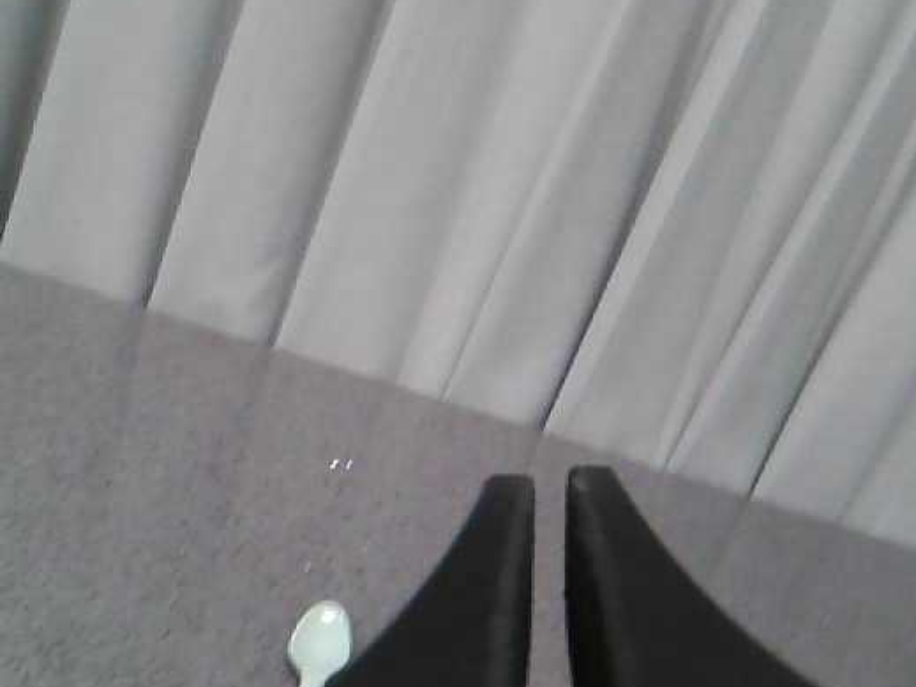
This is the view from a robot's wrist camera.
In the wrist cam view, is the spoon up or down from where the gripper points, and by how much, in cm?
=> down by 27.1cm
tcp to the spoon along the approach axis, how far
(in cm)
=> about 27.8cm
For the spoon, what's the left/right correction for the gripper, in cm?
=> left by 11.5cm
